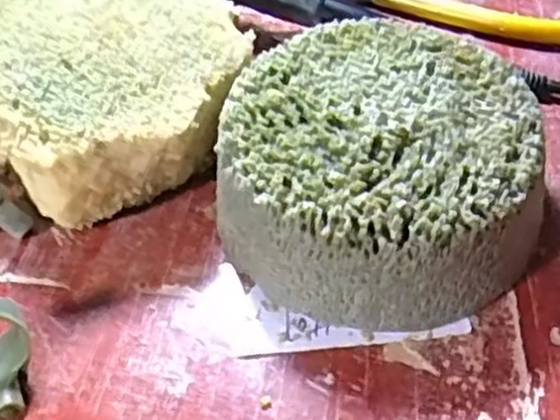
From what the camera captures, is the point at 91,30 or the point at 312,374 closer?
the point at 312,374

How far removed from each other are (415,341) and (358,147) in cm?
6.3

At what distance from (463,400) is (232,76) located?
12.9cm

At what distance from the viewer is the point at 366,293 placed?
0.224 meters

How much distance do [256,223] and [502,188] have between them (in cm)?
7.4

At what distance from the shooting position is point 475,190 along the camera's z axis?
21.6 cm

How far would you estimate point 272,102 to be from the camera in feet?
0.799

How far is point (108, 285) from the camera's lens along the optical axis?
0.838 feet

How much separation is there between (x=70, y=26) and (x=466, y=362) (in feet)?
0.577

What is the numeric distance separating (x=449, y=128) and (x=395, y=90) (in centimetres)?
2.3

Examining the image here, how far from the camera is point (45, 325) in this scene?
24.7cm

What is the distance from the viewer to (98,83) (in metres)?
0.257

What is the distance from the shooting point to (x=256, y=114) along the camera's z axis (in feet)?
0.790

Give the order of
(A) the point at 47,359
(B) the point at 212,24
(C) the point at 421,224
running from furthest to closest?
(B) the point at 212,24 → (A) the point at 47,359 → (C) the point at 421,224

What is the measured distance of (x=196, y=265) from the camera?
0.259 meters

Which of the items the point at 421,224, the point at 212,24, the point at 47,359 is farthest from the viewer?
the point at 212,24

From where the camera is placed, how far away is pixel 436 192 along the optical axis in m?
0.216

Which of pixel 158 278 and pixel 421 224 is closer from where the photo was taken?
pixel 421 224

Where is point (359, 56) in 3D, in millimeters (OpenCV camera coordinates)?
(27, -51, 254)

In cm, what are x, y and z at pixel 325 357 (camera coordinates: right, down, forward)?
(1.4, 4.5, 23.2)

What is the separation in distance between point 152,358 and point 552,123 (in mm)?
176

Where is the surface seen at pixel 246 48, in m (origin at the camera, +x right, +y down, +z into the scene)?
(-0.011, -0.055, 0.265)

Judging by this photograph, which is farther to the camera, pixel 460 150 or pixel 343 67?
pixel 343 67
